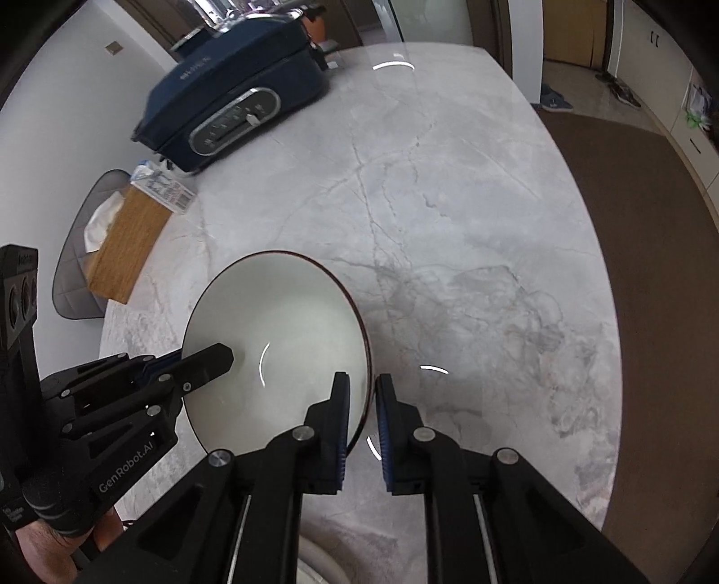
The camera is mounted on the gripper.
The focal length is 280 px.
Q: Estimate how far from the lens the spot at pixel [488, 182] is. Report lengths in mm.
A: 211
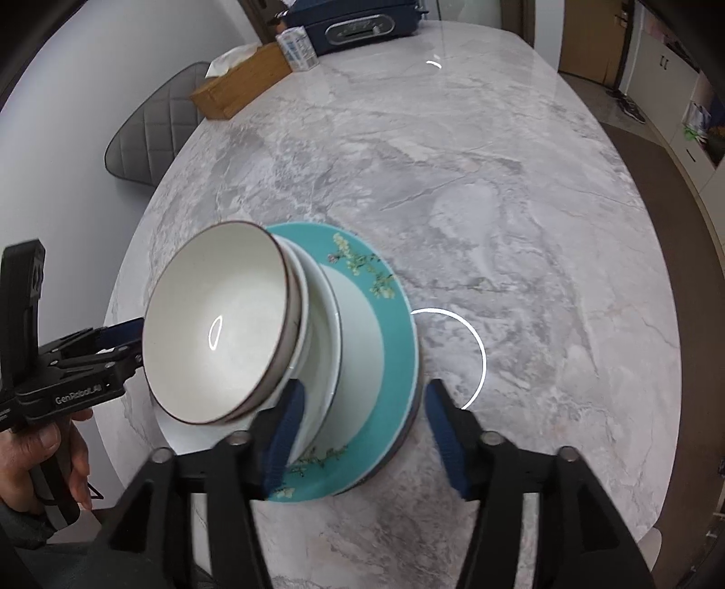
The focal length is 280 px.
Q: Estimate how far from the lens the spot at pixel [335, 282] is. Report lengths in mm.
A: 196
